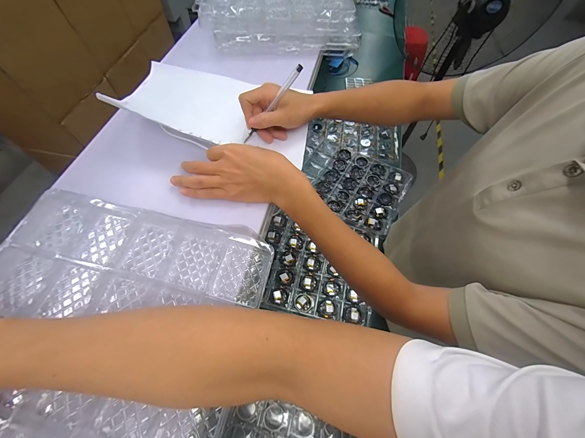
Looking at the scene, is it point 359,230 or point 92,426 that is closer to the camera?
point 92,426

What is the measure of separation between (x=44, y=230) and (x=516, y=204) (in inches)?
22.45

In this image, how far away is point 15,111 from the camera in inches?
53.36

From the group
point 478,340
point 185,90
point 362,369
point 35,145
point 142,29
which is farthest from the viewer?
point 142,29

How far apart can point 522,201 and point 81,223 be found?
1.756 ft

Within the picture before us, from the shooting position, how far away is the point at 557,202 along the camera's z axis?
261 mm

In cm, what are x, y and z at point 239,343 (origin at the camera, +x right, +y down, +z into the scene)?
(-4.2, 9.8, 19.5)

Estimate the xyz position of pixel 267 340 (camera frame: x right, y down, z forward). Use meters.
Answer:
(-0.020, 0.096, 0.196)

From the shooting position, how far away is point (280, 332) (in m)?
0.200

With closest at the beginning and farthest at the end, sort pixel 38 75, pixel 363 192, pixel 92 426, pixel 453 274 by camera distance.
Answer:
pixel 92 426 → pixel 453 274 → pixel 363 192 → pixel 38 75

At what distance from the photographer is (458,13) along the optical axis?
110.7cm

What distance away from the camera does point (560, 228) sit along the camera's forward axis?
253mm

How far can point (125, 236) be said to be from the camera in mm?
305

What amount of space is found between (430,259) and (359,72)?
209.4cm

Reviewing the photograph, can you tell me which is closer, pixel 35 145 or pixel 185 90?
pixel 185 90

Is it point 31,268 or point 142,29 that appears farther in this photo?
point 142,29

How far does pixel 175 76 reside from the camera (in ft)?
1.455

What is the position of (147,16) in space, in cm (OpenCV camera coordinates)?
(-106.9, -149.7, 183.3)

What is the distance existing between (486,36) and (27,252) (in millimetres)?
1684

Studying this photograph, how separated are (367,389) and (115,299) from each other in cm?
26.6

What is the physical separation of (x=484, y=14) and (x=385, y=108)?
1029 mm

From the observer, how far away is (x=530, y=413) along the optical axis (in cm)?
14.1

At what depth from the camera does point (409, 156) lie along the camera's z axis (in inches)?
82.97
